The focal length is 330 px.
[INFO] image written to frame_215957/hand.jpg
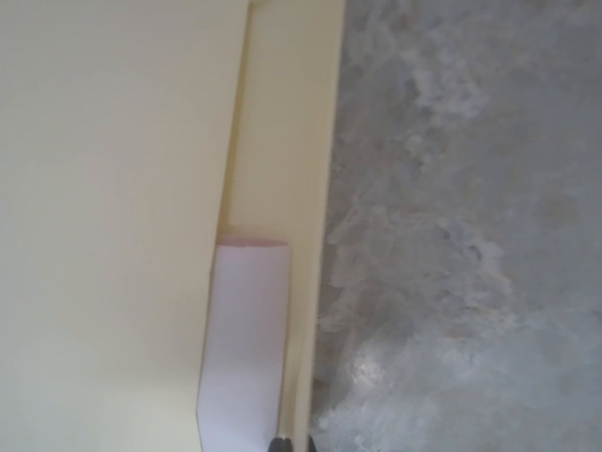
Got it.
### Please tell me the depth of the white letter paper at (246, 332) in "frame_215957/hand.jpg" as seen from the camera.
Approximately 89 mm

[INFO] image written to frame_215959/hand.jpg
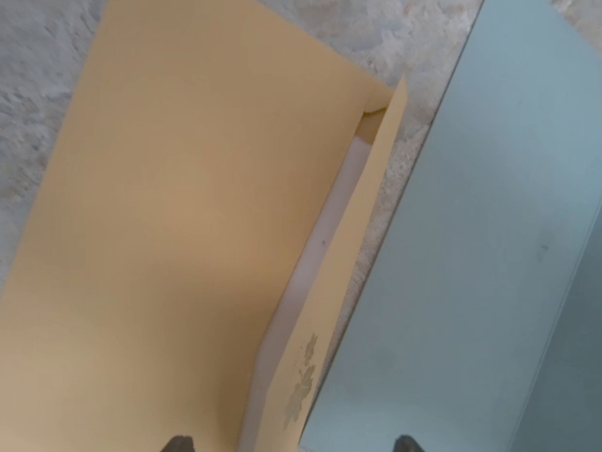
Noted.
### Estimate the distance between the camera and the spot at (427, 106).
Approximately 153 mm

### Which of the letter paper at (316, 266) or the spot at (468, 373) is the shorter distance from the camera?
The letter paper at (316, 266)

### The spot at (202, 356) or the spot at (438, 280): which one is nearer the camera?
The spot at (202, 356)

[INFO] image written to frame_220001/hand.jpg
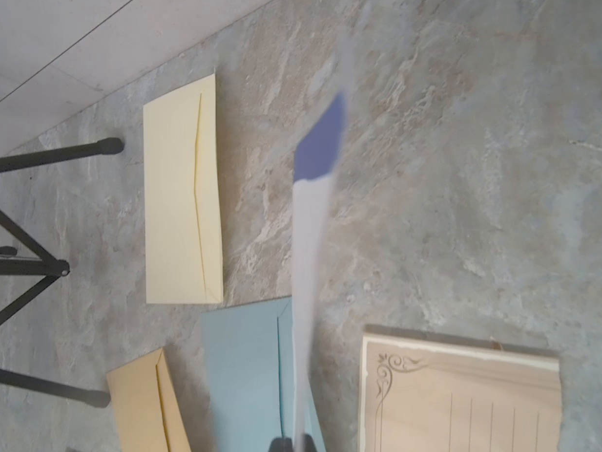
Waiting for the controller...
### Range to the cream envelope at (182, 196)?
Approximately 362 mm

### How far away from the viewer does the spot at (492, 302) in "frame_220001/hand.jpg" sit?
Approximately 224 mm

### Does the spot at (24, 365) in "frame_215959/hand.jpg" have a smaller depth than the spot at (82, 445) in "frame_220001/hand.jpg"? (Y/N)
Y

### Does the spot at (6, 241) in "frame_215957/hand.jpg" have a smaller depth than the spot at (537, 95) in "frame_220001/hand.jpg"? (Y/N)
Y

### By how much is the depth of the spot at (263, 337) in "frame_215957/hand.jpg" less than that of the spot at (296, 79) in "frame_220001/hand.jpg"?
226 mm

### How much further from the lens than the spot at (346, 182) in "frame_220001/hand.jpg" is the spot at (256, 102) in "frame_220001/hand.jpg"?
Approximately 51 mm

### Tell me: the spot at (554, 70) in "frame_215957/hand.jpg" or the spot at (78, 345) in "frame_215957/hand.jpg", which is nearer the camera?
The spot at (554, 70) in "frame_215957/hand.jpg"

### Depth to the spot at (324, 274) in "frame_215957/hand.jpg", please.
Approximately 86 mm

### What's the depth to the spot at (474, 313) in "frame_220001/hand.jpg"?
Approximately 228 mm

